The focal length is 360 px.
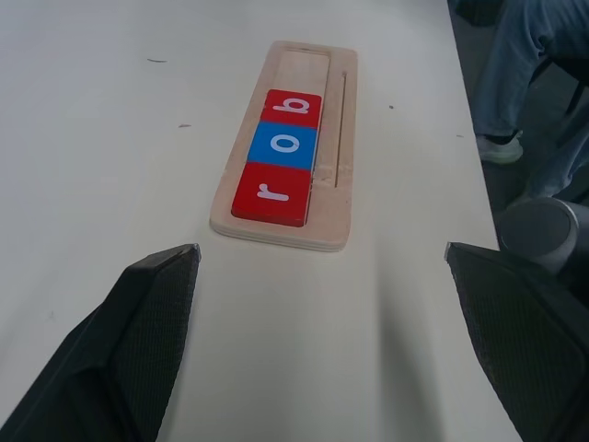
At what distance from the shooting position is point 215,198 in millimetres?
175

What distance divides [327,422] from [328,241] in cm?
7.3

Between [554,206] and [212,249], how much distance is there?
338mm

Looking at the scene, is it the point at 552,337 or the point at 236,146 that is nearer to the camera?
the point at 552,337

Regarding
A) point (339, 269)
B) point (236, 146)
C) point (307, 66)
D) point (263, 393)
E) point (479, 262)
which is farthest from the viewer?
point (307, 66)

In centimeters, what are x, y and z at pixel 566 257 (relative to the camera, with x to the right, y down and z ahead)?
(24.4, 3.1, 32.1)

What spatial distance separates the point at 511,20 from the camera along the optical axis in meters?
0.92

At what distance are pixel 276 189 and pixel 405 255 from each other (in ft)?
0.22

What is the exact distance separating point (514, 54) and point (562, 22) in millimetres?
117

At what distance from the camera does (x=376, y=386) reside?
132mm

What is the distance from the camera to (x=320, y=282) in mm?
158

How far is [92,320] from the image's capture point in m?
0.06

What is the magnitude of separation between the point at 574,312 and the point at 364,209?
4.88 inches

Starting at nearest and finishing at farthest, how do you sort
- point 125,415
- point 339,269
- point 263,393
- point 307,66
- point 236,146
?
1. point 125,415
2. point 263,393
3. point 339,269
4. point 236,146
5. point 307,66

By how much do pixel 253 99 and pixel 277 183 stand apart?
0.08 meters

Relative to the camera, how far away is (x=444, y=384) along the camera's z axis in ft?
0.44

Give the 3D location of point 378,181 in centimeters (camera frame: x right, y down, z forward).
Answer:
(4.6, -2.2, 19.8)

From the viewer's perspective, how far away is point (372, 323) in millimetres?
147

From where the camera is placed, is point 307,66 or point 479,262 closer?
point 479,262

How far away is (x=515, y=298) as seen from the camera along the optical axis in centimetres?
7.4

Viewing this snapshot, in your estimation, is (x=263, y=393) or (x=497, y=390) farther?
(x=263, y=393)

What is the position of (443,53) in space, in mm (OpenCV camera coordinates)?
(122, -138, 294)

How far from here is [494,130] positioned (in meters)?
1.03
